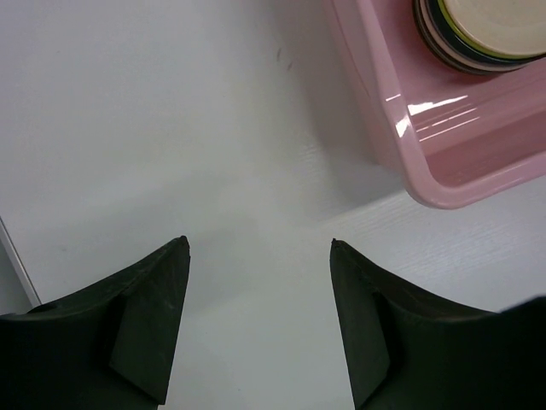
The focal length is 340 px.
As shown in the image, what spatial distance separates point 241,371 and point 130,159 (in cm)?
27.2

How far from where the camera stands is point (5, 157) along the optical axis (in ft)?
1.18

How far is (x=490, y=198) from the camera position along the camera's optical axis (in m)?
0.37

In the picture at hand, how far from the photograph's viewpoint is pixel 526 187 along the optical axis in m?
0.37

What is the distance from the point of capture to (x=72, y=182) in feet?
1.19

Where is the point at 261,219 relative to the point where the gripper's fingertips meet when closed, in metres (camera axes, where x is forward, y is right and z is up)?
(0.220, -0.009, 0.003)

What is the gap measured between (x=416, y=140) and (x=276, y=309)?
0.805 ft

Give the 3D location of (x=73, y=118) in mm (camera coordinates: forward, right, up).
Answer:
(355, -217, 93)

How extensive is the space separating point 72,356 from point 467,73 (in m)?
0.41

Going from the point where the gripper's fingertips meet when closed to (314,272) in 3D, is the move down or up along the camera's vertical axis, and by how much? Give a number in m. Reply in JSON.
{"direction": "down", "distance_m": 0.056}

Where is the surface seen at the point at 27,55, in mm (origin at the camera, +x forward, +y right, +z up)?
(348, -261, 157)

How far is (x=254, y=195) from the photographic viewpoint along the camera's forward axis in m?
0.37

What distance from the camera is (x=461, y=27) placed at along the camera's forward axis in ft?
0.95

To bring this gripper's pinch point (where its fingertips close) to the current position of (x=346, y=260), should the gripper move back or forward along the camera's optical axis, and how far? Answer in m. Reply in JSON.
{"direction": "back", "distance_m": 0.032}

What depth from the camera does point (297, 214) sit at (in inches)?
14.52

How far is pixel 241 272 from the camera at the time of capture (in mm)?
375

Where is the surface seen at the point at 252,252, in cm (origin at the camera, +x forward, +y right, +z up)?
(37.3, -2.7, -5.2)

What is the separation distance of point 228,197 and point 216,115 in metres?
0.09

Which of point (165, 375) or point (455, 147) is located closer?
point (165, 375)

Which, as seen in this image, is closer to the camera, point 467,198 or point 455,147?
point 467,198

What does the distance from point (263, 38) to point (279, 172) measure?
0.461 feet

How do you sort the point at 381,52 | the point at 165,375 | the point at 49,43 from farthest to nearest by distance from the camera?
1. the point at 49,43
2. the point at 381,52
3. the point at 165,375

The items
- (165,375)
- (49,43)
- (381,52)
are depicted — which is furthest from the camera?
(49,43)

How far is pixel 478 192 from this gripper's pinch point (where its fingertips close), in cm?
16.0

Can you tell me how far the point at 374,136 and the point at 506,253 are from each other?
202 millimetres

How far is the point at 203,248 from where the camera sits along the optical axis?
37.2cm
